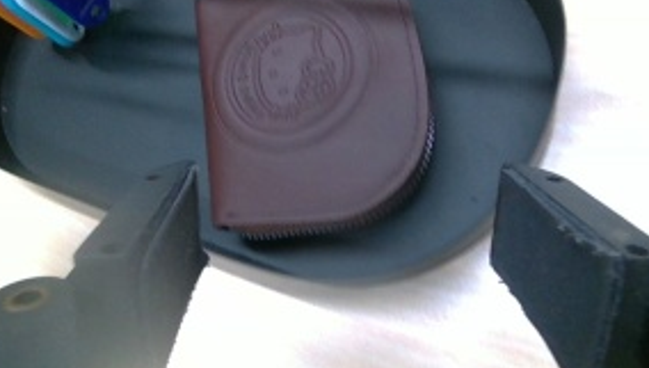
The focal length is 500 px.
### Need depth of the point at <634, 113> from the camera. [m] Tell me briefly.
The camera is 0.165 m from the point at <634, 113>.

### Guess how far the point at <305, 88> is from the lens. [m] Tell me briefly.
About 0.177 m.

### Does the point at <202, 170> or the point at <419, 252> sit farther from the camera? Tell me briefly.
I'd go with the point at <202, 170>.

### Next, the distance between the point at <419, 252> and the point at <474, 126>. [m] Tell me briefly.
The distance is about 0.049 m.

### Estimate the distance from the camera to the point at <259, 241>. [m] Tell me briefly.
Its depth is about 0.196 m.

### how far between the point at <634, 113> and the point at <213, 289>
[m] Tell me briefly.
Roughly 0.163 m.

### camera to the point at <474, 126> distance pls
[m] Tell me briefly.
Depth: 0.180 m.

